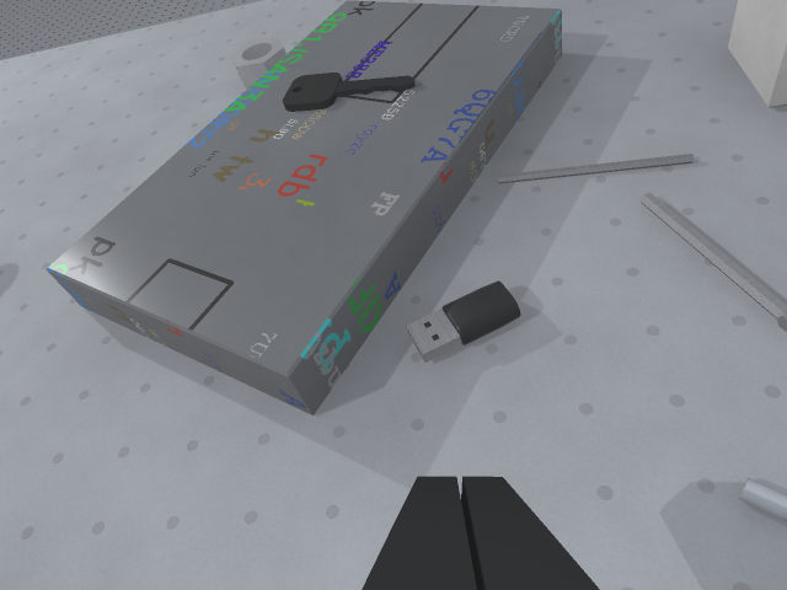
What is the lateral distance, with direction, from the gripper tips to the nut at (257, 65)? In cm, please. Left: 7.9 centimeters
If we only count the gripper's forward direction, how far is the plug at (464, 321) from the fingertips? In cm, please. 7.5 centimeters
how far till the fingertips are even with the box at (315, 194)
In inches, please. 4.6 inches
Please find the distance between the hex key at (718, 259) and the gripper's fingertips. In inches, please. 4.6 inches
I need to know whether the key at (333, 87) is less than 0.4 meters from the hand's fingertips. Yep
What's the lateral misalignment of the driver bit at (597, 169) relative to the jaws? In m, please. Right: 0.059 meters
